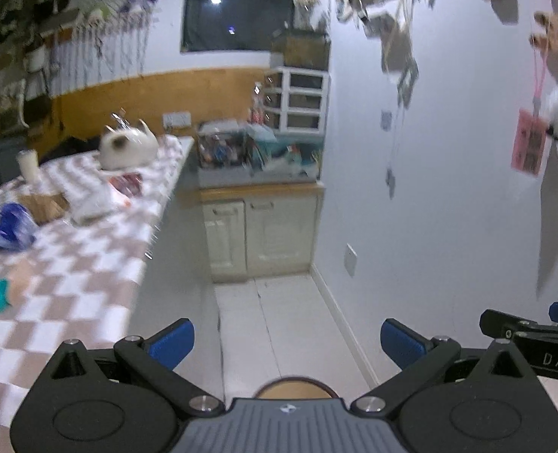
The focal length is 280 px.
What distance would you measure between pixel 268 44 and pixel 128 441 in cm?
190.7

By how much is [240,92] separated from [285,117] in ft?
1.941

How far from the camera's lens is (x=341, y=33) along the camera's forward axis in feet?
3.133

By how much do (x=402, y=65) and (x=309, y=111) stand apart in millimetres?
583

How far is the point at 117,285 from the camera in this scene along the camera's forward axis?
23.7 centimetres

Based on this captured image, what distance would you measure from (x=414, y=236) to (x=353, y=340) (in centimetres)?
56.0

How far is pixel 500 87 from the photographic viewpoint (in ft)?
1.198

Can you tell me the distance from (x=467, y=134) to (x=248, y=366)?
1.038m

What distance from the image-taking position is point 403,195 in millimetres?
738

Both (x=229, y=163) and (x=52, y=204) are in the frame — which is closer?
(x=52, y=204)

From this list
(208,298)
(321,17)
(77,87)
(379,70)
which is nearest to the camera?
(379,70)

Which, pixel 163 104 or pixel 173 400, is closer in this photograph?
pixel 173 400

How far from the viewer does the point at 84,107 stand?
4.387 feet

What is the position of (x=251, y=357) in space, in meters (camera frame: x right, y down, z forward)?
(-0.114, 0.514, 1.030)

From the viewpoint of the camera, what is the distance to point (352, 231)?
1.063 m

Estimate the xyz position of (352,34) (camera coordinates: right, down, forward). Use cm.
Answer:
(26.8, -74.7, 87.8)

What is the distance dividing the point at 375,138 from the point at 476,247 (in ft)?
1.644

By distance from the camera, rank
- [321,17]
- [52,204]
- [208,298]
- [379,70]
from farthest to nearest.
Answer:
[321,17] → [208,298] → [379,70] → [52,204]

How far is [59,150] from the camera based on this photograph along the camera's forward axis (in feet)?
3.630

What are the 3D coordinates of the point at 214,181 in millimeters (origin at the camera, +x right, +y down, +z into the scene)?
(-285, -202, 1225)

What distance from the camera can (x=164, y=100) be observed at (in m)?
1.478

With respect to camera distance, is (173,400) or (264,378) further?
(264,378)

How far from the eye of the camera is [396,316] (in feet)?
2.563
